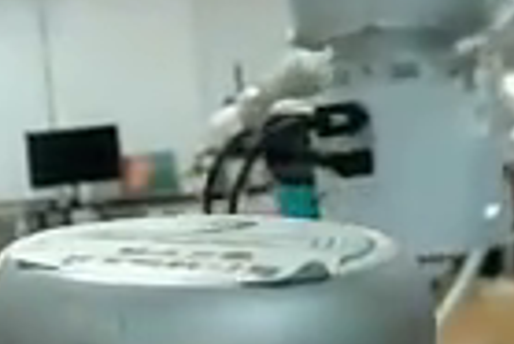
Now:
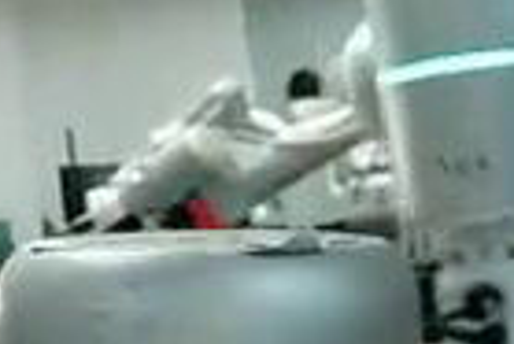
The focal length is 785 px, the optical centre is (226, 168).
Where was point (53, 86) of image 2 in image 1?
[223, 19]
